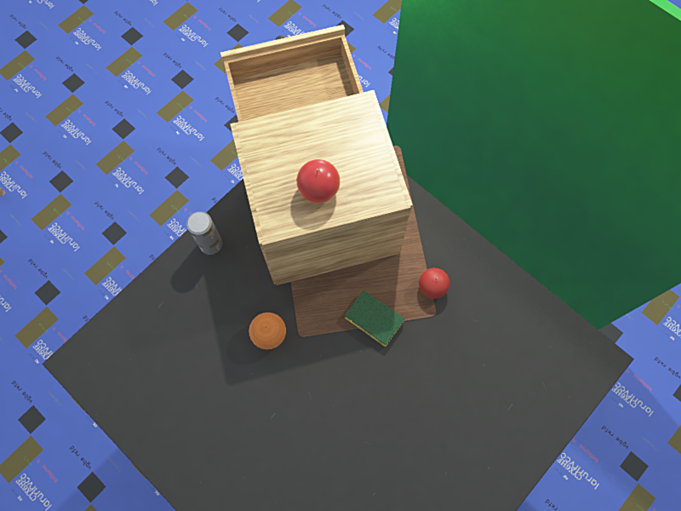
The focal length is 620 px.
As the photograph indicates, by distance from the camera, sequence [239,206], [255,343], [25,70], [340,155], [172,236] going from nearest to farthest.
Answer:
[340,155], [255,343], [239,206], [172,236], [25,70]

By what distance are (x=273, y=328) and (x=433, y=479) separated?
44.8 centimetres

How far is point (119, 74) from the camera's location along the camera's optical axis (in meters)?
2.46

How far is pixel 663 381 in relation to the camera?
6.738 ft

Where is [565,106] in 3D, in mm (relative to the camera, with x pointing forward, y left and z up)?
(1391, -501, 331)

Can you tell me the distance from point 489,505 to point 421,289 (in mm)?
457

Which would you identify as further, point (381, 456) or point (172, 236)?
point (172, 236)

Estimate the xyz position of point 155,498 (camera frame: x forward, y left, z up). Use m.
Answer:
(1.941, 0.575, -0.755)

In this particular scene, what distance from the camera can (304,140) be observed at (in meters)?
1.23

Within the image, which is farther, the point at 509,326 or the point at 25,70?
the point at 25,70

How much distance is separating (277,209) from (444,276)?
40.6cm

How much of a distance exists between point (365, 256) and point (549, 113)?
545 millimetres

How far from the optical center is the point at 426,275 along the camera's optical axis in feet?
4.44

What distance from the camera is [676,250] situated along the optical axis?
1.48m

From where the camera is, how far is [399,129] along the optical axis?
80.30 inches

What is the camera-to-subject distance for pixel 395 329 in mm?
1347

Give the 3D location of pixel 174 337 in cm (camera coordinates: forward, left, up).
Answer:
(137.0, 36.3, -18.0)

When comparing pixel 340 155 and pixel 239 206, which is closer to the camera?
pixel 340 155

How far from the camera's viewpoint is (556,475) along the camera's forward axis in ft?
6.42

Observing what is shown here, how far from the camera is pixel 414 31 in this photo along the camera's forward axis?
1.59m

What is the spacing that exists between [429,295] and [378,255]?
0.14 meters

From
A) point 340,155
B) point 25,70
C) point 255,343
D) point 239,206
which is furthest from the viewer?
point 25,70

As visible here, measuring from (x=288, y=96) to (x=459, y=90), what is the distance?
1.695 feet
